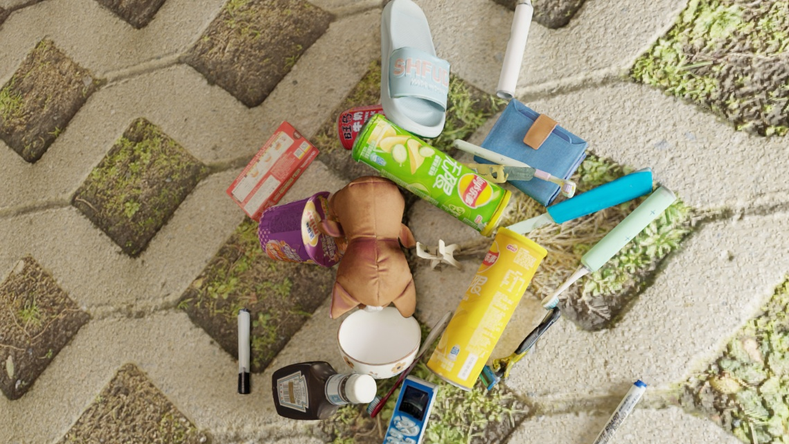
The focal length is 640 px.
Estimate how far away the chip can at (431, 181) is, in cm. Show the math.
Edge pixels: (359, 132), (501, 215)
Physical size parallel to the image plane ≈ 22.3 cm
Apparent size = √((501 − 359)² + (215 − 132)²) = 164 px
Depth = focal length × physical size / apparent size = 640 × 22.3 / 164 = 87.0 cm
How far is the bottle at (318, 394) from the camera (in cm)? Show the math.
Edge pixels: (272, 390), (376, 390)
Physical size parallel to the image plane ≈ 14.2 cm
Apparent size = 376 − 272 = 104 px
Depth = focal length × physical size / apparent size = 640 × 14.2 / 104 = 87.4 cm
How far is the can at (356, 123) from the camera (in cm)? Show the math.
Edge pixels: (381, 105), (343, 147)
Physical size parallel to the image plane ≈ 8.5 cm
Apparent size = √((381 − 343)² + (147 − 105)²) = 57 px
Depth = focal length × physical size / apparent size = 640 × 8.5 / 57 = 95.4 cm
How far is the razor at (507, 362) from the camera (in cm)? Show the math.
Edge pixels: (482, 383), (560, 315)
Physical size parallel to the image plane ≈ 13.8 cm
Apparent size = √((560 − 482)² + (383 − 315)²) = 103 px
Depth = focal length × physical size / apparent size = 640 × 13.8 / 103 = 85.7 cm
